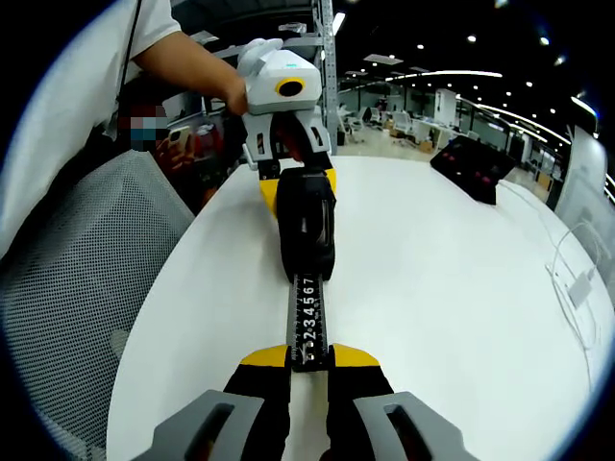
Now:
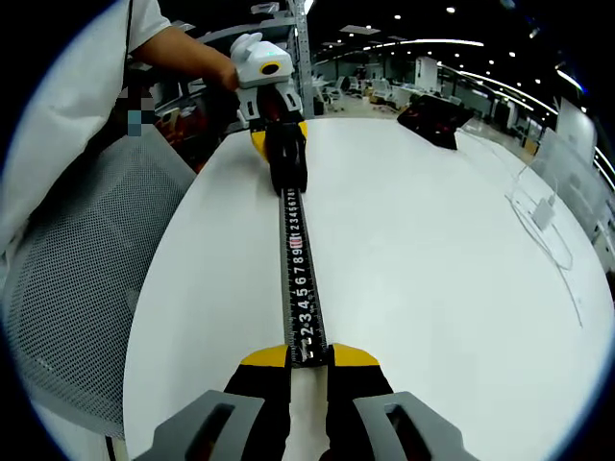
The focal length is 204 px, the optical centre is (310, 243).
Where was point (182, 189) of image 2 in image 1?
[176, 233]
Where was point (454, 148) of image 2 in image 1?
[493, 203]
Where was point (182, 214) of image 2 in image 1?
[167, 279]
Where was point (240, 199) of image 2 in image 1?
[240, 276]
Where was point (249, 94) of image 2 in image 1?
[260, 123]
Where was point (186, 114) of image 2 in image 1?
[203, 133]
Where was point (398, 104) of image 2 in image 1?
[417, 138]
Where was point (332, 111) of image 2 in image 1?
[352, 143]
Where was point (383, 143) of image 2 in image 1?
[423, 199]
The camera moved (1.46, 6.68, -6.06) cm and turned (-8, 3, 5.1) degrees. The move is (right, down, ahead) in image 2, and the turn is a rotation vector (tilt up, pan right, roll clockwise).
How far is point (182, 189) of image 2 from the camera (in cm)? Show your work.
Same point in image 1: (176, 233)
Lens distortion: too large to triangulate
Depth by eye ≈ 31.3 cm
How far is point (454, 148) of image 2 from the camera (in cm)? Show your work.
Same point in image 1: (493, 203)
Lens distortion: too large to triangulate
Depth by eye ≈ 34.7 cm
